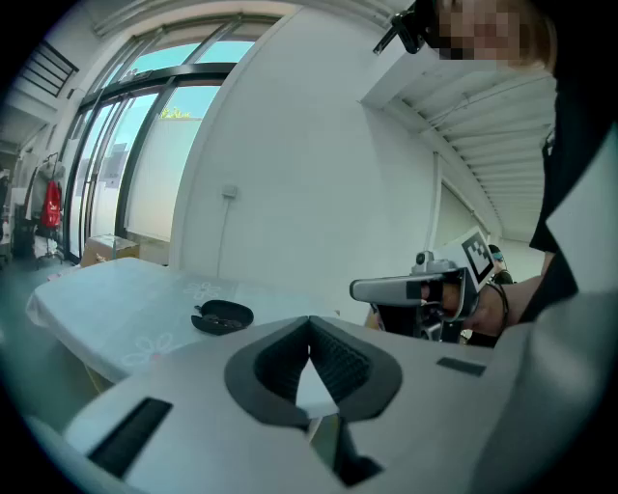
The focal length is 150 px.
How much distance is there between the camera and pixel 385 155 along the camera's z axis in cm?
111.1

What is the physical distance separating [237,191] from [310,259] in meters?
0.697

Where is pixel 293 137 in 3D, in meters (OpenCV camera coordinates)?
(-0.119, -0.796, 0.906)

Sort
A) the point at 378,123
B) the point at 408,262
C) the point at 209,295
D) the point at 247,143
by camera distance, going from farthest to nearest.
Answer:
the point at 408,262, the point at 378,123, the point at 247,143, the point at 209,295

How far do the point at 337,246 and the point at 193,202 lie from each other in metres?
1.081

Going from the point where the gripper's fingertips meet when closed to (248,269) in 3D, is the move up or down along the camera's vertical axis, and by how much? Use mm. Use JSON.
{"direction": "down", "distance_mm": 104}

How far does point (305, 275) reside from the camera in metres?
1.077

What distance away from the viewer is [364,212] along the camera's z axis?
1.128 metres

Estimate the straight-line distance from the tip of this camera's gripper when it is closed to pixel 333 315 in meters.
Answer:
0.557

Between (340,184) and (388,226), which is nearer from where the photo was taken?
(340,184)

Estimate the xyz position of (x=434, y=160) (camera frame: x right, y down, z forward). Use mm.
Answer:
(1532, -1068, 1309)

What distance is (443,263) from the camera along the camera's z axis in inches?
5.37

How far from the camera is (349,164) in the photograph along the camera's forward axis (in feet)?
3.406

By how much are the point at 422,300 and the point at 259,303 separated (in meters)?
0.574

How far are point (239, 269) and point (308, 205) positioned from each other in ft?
2.158

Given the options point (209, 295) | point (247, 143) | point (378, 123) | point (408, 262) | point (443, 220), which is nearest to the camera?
point (209, 295)

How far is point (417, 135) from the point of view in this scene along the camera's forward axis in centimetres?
113.5

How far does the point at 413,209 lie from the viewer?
127.9 cm

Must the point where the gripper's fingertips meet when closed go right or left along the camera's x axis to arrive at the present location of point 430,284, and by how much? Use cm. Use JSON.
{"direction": "right", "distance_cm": 12.2}

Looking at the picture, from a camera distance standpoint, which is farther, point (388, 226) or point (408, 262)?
point (408, 262)

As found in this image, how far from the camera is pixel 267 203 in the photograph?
3.081 feet

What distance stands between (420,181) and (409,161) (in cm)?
25.1

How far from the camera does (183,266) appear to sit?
842 mm

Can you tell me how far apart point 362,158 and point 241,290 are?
1279mm

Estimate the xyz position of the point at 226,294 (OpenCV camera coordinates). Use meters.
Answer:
(-0.354, 0.204, 0.556)

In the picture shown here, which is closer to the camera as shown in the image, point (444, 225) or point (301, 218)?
point (301, 218)

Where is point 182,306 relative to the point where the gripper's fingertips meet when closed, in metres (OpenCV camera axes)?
(-0.437, 0.148, 0.273)
